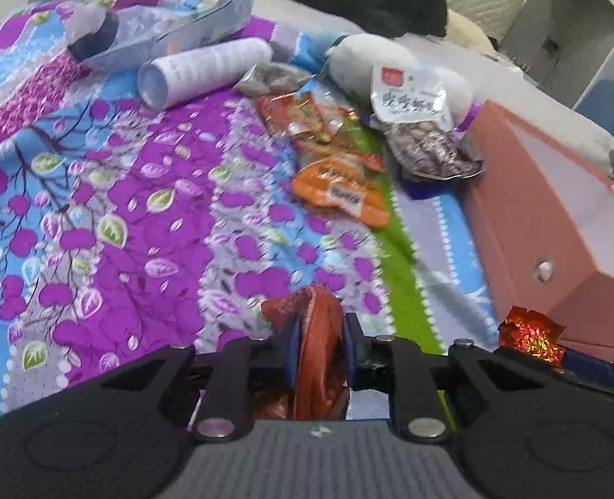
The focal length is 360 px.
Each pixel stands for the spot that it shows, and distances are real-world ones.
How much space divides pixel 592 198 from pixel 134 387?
0.708m

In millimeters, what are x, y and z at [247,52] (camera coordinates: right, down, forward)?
(-80, -255, 411)

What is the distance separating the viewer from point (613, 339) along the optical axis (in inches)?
10.74

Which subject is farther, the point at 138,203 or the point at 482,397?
the point at 138,203

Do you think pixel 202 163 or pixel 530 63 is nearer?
pixel 202 163

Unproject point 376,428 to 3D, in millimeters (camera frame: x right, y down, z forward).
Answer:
(13, 34, 61)

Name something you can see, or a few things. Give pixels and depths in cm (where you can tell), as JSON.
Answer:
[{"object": "plastic pouch", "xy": [170, 34], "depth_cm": 32.2}, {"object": "white cylinder", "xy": [203, 66], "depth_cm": 35.5}, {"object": "white shelf", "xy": [610, 9]}, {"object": "brown-orange snack packet", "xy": [317, 359], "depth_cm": 11.8}, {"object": "white plush", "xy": [371, 52], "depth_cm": 43.8}]

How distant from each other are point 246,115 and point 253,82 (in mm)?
57

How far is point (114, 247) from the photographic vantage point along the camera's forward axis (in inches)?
8.83

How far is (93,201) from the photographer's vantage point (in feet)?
0.774

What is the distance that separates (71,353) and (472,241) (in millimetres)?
385

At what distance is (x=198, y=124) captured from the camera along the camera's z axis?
34.6cm

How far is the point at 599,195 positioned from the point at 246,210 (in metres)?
0.614

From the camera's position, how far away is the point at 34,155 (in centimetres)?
21.9

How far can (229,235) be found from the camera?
0.862 feet

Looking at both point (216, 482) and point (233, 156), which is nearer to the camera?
point (216, 482)

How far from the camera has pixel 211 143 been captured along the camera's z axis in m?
0.326

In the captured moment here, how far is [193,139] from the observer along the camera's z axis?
32.4 centimetres
